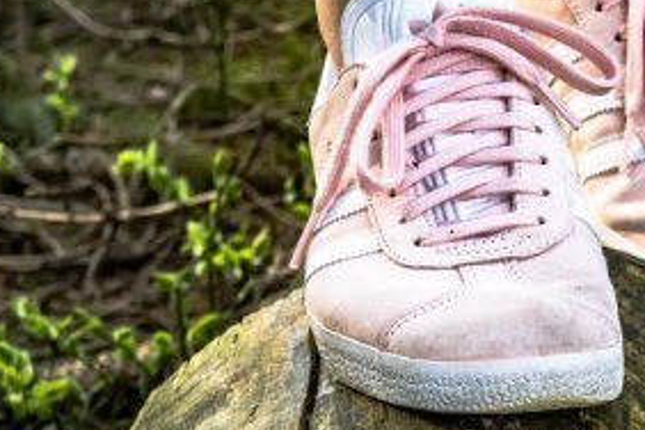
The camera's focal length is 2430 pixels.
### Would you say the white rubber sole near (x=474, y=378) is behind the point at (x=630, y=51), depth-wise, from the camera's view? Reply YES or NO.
NO

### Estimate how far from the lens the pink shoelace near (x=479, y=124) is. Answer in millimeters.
About 803mm

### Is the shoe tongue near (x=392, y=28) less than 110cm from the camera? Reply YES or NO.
YES

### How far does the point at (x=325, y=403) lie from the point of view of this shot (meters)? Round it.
About 0.77m

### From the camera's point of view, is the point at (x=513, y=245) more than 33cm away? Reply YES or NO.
YES

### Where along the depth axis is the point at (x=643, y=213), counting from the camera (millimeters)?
About 859mm

